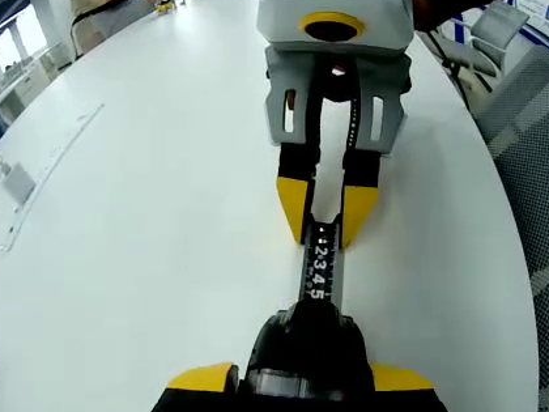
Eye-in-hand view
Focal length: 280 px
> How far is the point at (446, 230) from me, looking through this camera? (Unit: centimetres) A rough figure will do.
approx. 20 centimetres
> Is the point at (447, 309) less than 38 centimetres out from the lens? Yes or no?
yes
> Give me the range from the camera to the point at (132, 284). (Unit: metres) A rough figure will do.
approx. 0.20 metres
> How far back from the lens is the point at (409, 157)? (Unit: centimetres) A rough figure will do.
approx. 25 centimetres
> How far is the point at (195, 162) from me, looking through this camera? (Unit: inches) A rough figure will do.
approx. 11 inches
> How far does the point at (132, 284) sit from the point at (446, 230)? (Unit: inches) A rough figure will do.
approx. 10 inches
